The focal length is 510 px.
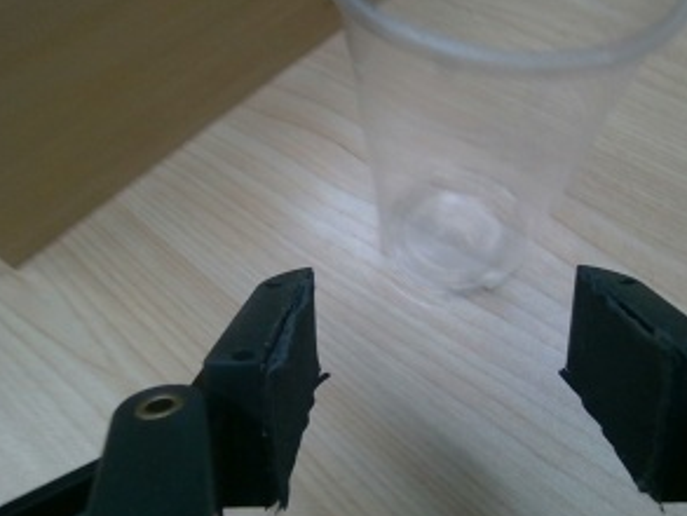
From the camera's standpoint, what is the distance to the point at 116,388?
0.496 feet

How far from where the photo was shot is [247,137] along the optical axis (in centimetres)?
20.0

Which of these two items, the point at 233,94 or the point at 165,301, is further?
the point at 233,94

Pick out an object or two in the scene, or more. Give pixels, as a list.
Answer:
- clear plastic cup [498,137]

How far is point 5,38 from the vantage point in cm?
13.8

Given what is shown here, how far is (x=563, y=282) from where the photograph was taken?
0.517 feet

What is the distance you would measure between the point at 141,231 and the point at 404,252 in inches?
3.51

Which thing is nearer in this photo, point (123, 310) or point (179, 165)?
point (123, 310)

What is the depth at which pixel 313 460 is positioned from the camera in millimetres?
136

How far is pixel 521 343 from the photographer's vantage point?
14.8cm

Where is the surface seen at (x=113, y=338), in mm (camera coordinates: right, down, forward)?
(-68, 24, 160)

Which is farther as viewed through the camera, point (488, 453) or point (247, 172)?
point (247, 172)

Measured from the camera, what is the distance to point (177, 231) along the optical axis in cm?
17.9

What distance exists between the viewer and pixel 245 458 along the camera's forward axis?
0.237ft

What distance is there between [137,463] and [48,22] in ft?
0.431

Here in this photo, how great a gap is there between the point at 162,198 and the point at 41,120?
0.141 ft

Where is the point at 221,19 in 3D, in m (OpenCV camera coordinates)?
(-0.041, -0.082, 0.183)

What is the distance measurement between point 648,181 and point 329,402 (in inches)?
5.45
